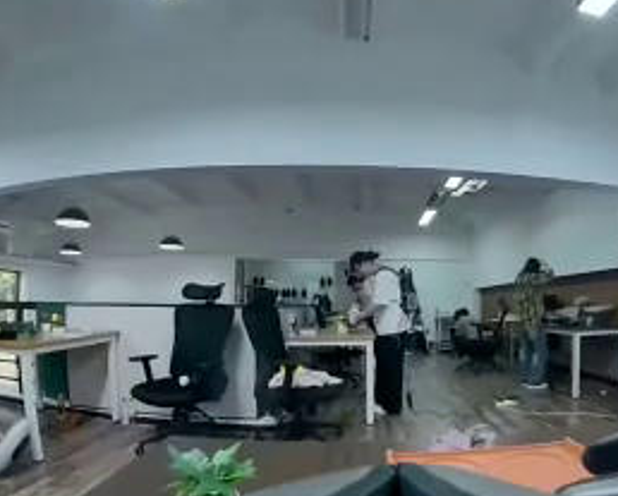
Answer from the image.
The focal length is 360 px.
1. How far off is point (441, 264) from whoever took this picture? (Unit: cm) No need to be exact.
Its depth is about 535 cm.
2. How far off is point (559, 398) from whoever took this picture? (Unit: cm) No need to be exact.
Its depth is about 290 cm.
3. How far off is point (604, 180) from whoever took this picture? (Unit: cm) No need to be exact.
Its depth is about 260 cm.
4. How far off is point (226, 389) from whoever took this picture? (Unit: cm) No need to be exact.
Its depth is about 271 cm.
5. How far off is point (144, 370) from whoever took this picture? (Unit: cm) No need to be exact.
Its depth is about 247 cm.
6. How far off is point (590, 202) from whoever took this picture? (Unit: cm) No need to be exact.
Its depth is about 361 cm.
